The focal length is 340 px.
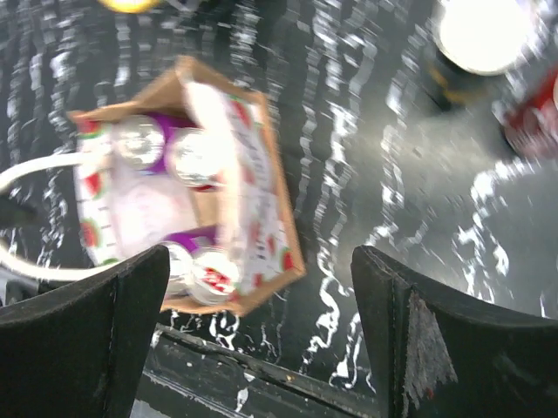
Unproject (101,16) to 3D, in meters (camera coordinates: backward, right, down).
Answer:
(-0.481, -0.252, -0.277)

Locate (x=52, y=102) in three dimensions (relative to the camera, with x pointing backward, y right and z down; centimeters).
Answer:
(-53.0, -35.5, -17.2)

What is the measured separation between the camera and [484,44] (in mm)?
201

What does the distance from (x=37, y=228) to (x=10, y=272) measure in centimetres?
11.3

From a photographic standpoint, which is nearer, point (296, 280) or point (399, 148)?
point (399, 148)

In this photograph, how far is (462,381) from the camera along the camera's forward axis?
0.066m

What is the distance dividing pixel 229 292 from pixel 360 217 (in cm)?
17.2

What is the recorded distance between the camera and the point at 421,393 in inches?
3.26

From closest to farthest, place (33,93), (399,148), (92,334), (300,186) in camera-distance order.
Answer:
(92,334)
(399,148)
(300,186)
(33,93)

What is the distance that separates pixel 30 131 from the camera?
1.819ft

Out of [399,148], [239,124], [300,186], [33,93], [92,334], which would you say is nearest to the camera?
[92,334]

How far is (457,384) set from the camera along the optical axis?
0.222 feet

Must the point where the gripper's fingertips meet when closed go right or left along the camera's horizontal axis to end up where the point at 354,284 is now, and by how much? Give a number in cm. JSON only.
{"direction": "right", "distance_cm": 4.0}

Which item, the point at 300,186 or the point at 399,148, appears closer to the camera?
the point at 399,148

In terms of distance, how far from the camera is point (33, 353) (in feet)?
0.209

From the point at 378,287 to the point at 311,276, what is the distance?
299 millimetres

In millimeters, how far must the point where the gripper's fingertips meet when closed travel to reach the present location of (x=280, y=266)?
223

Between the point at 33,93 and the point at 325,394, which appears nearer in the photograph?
the point at 325,394

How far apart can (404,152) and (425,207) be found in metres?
0.061

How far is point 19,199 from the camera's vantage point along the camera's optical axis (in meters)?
0.580

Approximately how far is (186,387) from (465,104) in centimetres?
50.4

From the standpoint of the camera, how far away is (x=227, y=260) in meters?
0.293

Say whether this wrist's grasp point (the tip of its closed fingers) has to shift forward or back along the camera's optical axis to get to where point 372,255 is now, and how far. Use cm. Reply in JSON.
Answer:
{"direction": "back", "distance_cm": 2.5}

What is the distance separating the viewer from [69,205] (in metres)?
0.539

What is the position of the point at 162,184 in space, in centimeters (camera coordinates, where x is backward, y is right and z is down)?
(-41.1, -14.1, -3.4)

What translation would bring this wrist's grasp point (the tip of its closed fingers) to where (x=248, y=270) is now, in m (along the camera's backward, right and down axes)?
(-0.148, -0.019, 0.034)

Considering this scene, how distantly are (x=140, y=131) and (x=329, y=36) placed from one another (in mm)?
225
